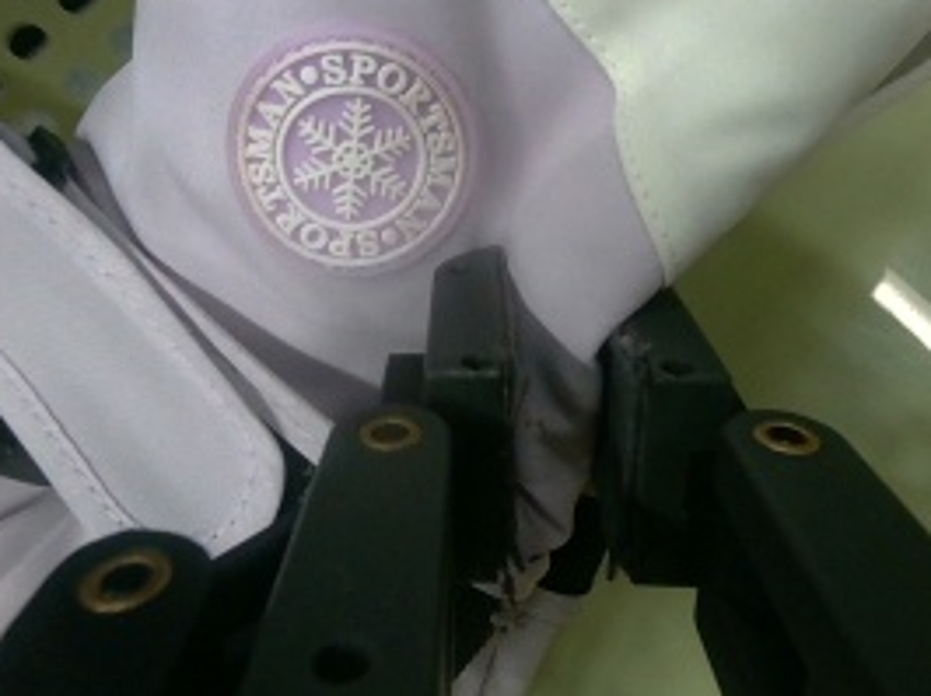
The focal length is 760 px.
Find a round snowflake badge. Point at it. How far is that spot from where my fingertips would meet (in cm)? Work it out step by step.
Where the fingertips would meet: pixel (528, 327), depth ≈ 11.2 cm
Round snowflake badge: pixel (348, 155), depth ≈ 9.2 cm
Forward = object depth - fingertip depth = 9.2 - 11.2 = -2.0 cm
Right of the fingertips ≈ -2.3 cm
Down from the fingertips ≈ -2.2 cm
Distance = sqrt(forward^2 + right^2 + down^2) = sqrt((-2.0)^2 + (-2.3)^2 + (-2.2)^2) = 3.8 cm
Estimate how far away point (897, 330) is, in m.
0.16
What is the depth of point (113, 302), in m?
0.09
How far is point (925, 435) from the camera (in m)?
0.15
